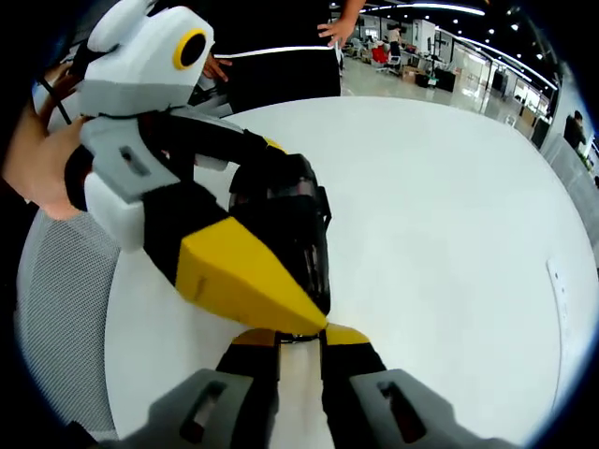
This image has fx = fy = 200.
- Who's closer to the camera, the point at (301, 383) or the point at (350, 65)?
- The point at (301, 383)
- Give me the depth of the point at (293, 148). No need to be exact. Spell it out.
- Twenty-five centimetres
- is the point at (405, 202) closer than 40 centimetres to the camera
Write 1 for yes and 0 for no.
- 1
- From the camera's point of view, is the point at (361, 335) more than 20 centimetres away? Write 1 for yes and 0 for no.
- 0
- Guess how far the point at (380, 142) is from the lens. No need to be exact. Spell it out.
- Twenty-four centimetres
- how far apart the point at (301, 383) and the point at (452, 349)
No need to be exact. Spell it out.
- Twelve centimetres
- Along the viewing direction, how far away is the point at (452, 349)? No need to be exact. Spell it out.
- Ten centimetres
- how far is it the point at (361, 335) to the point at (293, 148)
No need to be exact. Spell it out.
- Twenty-three centimetres
